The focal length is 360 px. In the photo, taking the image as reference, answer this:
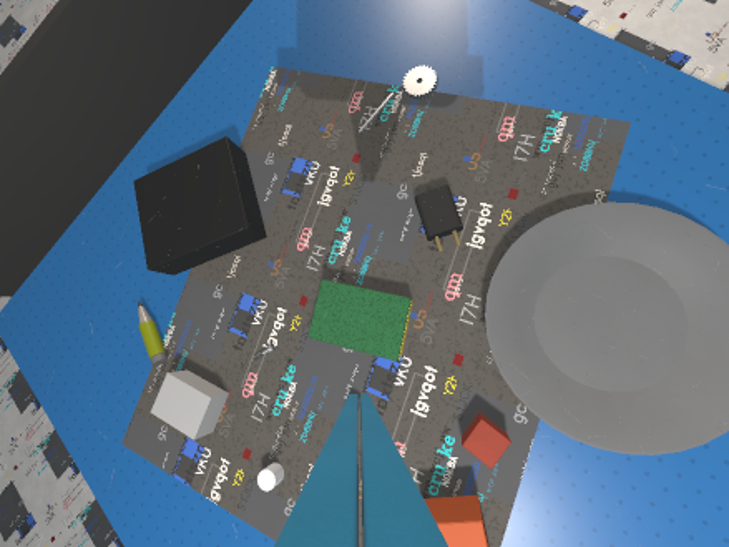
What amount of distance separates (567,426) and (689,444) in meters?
0.086

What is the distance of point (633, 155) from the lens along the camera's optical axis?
0.355m

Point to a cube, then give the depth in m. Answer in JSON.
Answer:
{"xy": [485, 441], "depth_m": 0.318}

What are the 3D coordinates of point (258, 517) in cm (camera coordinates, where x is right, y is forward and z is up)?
(-11.6, 38.4, -26.3)

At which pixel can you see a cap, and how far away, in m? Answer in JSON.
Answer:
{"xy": [271, 476], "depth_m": 0.368}

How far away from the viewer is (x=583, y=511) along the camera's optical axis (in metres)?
0.318

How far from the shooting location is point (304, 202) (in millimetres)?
433

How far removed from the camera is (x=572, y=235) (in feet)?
1.127

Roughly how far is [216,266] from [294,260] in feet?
0.353

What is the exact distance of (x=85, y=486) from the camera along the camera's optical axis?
114.8 centimetres

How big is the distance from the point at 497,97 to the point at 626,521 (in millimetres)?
423

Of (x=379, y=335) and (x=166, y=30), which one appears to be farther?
(x=166, y=30)

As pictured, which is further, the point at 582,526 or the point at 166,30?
the point at 166,30

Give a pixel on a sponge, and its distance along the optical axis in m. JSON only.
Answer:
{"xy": [361, 320], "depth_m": 0.367}

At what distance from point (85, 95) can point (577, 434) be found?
0.726 m

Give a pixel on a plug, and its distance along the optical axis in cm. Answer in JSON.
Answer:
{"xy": [439, 215], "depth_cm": 37.0}

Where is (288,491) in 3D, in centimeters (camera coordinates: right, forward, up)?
(-8.3, 38.1, -23.2)

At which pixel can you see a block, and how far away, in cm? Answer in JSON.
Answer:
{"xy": [465, 537], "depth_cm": 29.1}

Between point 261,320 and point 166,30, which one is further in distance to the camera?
point 166,30

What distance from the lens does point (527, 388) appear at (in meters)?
0.326

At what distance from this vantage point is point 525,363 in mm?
336

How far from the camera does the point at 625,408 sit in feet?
1.035

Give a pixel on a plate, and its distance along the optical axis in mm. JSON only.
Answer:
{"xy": [630, 328], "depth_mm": 328}
